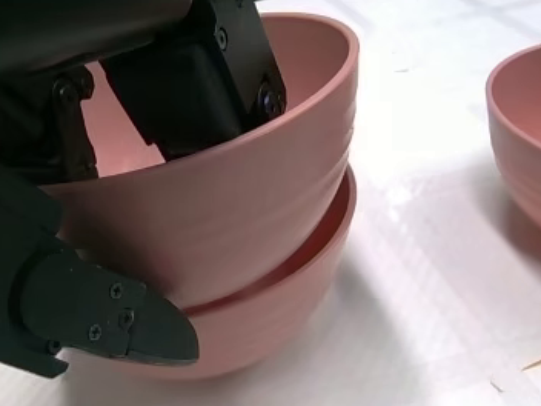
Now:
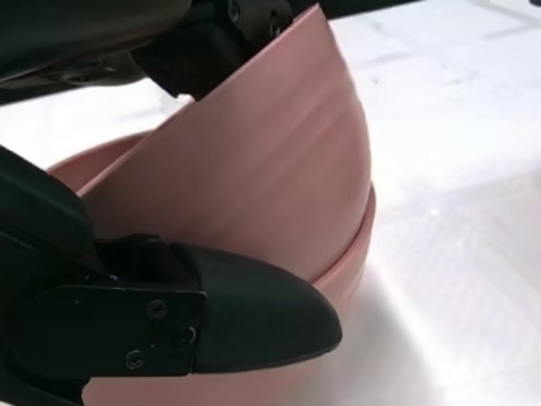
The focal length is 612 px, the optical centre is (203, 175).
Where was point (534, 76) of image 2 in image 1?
[475, 68]
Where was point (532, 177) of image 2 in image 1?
[461, 176]
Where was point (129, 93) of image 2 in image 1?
hidden
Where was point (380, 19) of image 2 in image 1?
out of view
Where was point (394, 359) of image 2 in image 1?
[324, 352]
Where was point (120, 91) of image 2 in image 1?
hidden
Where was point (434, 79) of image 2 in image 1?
[383, 65]
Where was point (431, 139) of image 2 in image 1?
[375, 131]
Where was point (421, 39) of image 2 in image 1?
[376, 19]
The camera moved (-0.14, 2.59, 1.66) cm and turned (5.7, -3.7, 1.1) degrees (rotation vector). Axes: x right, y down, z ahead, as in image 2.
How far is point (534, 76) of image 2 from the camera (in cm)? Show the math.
Match in image 1: (475, 68)
Lens distortion: small
Without the rotation = (475, 68) rotated by (-5.7, 3.7, -1.1) degrees = (518, 122)
Disparity in y = 122 - 76 = 46 px
Pixels from centre = 122 - 175 = -53 px
Depth = (focal length * move down - pixels from centre * move ahead) / disparity = (612 * 2.59 - (-53) * 1.66) / 46 = (1585.08 - (-87.98)) / 46 = 1673.06 / 46 = 36.4 cm
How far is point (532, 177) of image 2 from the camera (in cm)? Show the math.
Match in image 1: (461, 176)
Lens distortion: small
Without the rotation = (461, 176) rotated by (-5.7, 3.7, -1.1) degrees = (511, 233)
Disparity in y = 233 - 177 = 56 px
Pixels from centre = 233 - 175 = 58 px
Depth = (focal length * move down - pixels from centre * move ahead) / disparity = (612 * 2.59 - 58 * 1.66) / 56 = (1585.08 - 96.28) / 56 = 1488.8 / 56 = 26.6 cm
